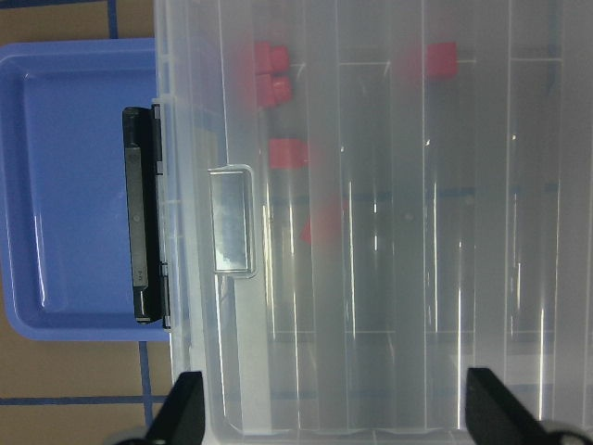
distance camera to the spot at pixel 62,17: 18.8in
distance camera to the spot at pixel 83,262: 19.9in
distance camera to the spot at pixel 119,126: 19.2in
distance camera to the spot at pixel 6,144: 18.6in
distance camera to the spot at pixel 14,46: 18.2in
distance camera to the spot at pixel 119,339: 19.4in
